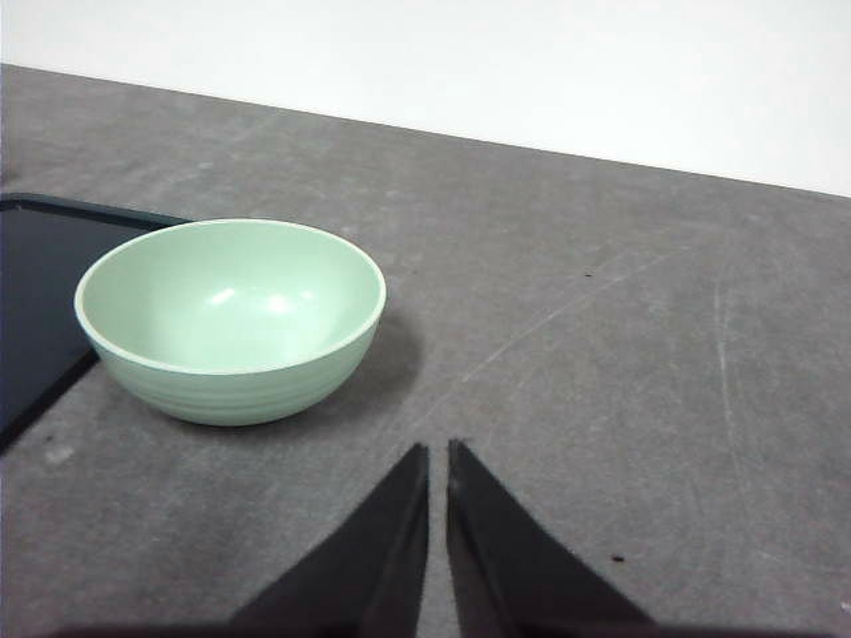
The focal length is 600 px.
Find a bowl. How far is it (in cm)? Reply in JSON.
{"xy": [229, 319], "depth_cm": 34.8}
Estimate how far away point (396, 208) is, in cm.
51.8
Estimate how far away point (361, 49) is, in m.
0.669
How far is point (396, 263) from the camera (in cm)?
43.6
